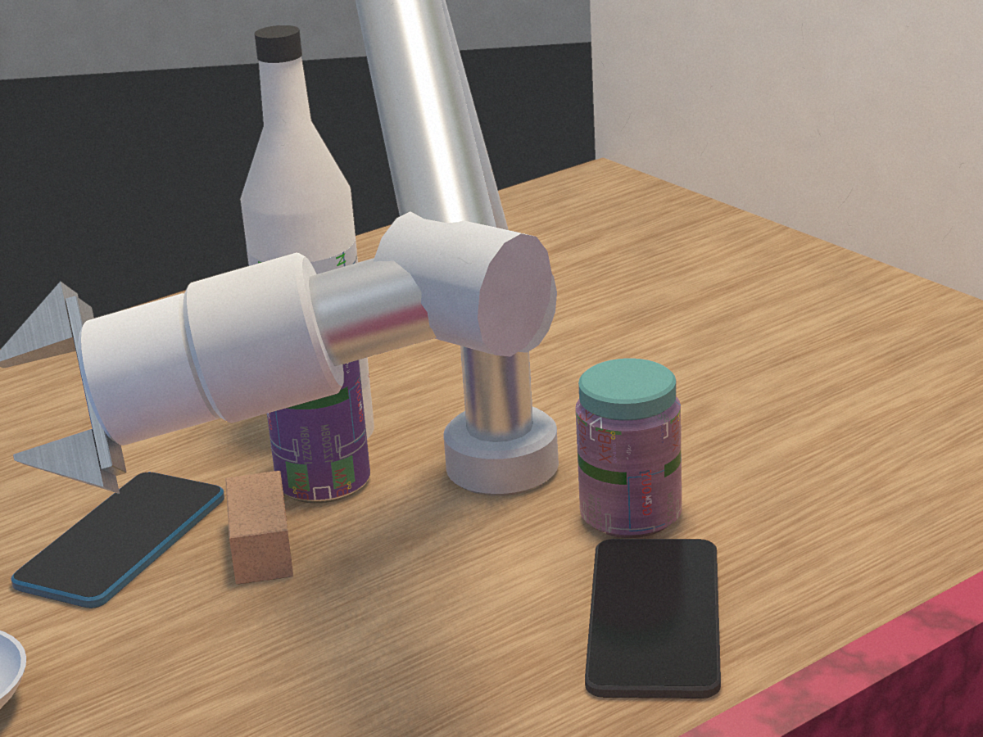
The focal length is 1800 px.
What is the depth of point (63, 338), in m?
0.877
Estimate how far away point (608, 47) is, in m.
1.756
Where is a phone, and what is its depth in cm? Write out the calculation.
Pixel: (654, 620)
Opposite edges: (590, 618), (718, 618)
Apparent size = 718 - 590 = 128 px
Physical size: about 7.6 cm
Distance from the camera = focal length * physical size / apparent size = 1800 * 7.6 / 128 = 106.9 cm
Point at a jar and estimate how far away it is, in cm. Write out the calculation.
Pixel: (629, 448)
Opposite edges: (626, 358), (630, 537)
Apparent size = sqrt((630 - 626)^2 + (537 - 358)^2) = 179 px
Physical size: about 11.5 cm
Distance from the camera = focal length * physical size / apparent size = 1800 * 11.5 / 179 = 115.6 cm
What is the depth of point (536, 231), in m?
1.651
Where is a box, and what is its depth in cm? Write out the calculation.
Pixel: (258, 527)
Opposite edges: (229, 531), (286, 524)
Apparent size = sqrt((286 - 229)^2 + (531 - 524)^2) = 57 px
Physical size: about 3.6 cm
Distance from the camera = focal length * physical size / apparent size = 1800 * 3.6 / 57 = 113.7 cm
